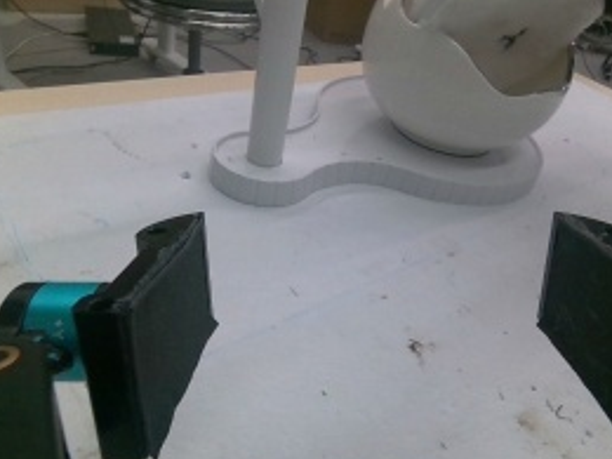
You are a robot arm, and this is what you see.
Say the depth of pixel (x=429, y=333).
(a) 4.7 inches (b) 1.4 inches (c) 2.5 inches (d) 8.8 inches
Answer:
d
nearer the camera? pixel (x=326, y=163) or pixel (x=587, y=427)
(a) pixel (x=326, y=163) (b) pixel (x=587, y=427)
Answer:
b
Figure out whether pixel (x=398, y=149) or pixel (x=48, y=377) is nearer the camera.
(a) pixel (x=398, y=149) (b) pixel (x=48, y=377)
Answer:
b
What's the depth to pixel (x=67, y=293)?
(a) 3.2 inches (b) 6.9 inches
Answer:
a
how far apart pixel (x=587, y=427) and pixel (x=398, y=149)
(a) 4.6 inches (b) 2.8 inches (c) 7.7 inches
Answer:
c
